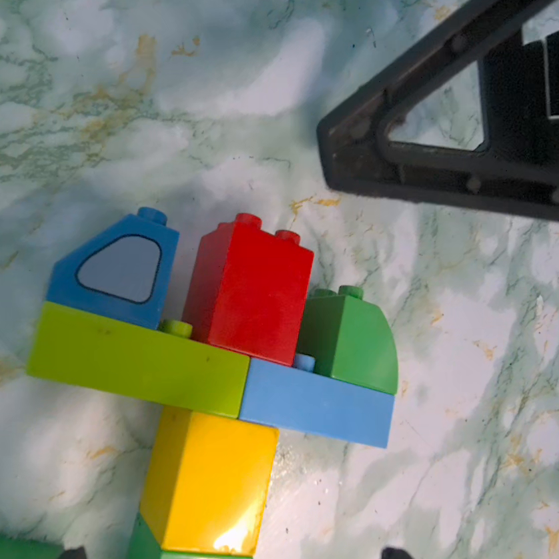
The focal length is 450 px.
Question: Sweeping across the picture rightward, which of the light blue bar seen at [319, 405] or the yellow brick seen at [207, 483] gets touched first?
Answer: The yellow brick

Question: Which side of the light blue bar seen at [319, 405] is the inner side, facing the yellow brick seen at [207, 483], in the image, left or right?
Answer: Left

